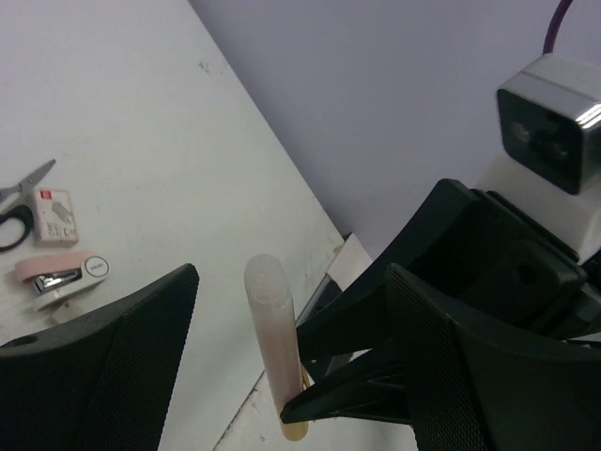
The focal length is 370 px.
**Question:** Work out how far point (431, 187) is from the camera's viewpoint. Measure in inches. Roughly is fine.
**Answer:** 29 in

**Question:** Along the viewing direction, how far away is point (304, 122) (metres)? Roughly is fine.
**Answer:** 0.79 m

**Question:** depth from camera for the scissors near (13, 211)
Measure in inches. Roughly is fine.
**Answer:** 12 in

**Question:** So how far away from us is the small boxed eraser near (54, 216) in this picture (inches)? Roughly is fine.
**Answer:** 13 in

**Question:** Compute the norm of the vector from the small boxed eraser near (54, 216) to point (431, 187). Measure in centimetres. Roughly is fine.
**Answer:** 64 cm

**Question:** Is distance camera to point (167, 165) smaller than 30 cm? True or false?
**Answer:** false

